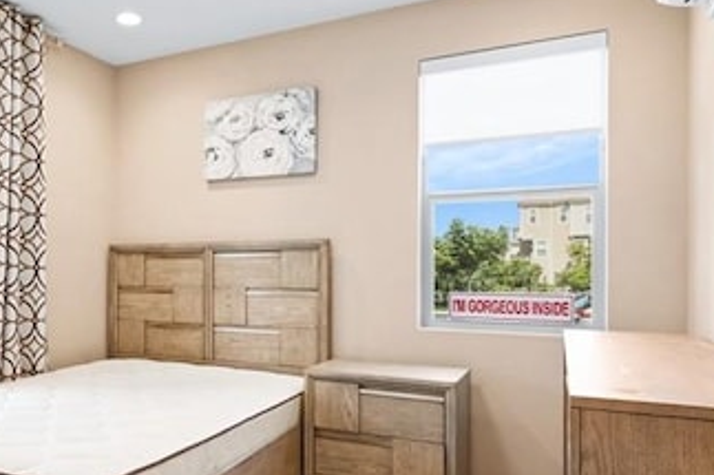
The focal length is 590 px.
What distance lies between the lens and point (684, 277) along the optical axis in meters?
2.97

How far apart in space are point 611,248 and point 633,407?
1.97 meters

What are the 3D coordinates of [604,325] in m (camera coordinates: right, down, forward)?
(1.08, 0.43, 3.05)

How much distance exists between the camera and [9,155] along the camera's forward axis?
112 inches

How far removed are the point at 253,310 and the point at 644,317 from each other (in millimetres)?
1905

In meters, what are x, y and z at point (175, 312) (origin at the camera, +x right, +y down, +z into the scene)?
(-1.17, 0.48, 3.57)

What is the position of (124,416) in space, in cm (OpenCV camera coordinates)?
(-92, 72, 215)

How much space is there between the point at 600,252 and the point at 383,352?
3.66 ft

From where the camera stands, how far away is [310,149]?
345 cm

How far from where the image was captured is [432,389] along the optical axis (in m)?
2.73

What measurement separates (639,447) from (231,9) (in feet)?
9.45

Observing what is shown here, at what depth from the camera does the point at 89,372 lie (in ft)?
9.97

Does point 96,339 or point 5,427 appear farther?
point 96,339

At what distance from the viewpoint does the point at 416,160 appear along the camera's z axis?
10.8 ft

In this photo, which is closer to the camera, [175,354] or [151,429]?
[151,429]

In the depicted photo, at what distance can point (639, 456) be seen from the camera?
1179 mm

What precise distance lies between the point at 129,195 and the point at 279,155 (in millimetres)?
1167

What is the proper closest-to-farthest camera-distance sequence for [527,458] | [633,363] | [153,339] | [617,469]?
[617,469] → [633,363] → [527,458] → [153,339]

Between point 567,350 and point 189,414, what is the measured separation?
1.39 metres

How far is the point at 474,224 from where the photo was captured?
3.26m

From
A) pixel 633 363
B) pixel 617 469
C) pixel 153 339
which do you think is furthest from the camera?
pixel 153 339

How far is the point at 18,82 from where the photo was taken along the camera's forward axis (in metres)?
2.96
